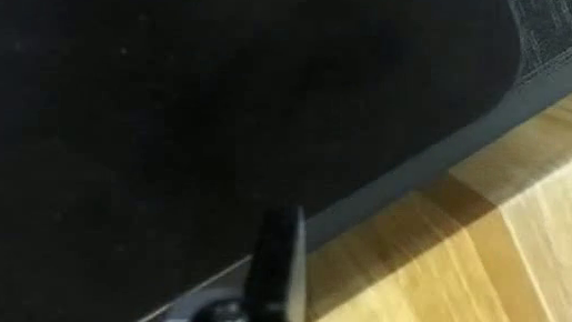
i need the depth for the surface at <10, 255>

0.221 metres.

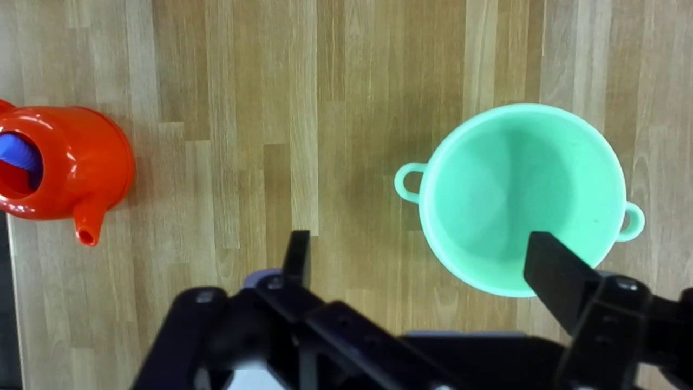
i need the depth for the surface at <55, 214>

0.347 metres.

